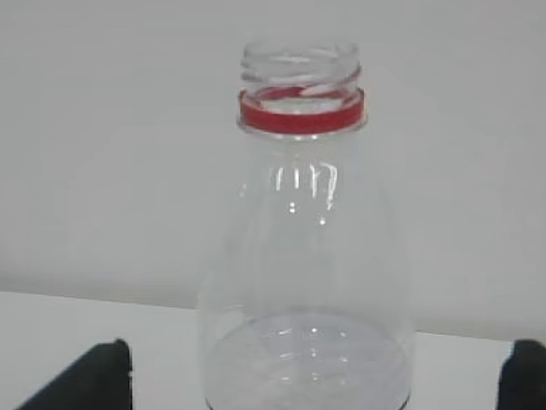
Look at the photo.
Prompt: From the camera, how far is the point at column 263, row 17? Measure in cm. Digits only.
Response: 39.2

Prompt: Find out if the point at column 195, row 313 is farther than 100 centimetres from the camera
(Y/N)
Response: N

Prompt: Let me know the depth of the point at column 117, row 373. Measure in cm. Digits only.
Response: 11.0

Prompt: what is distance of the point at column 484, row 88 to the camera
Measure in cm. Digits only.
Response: 38.0

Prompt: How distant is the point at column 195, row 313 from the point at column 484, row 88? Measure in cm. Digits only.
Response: 23.5

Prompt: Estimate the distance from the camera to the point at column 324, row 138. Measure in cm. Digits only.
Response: 16.2

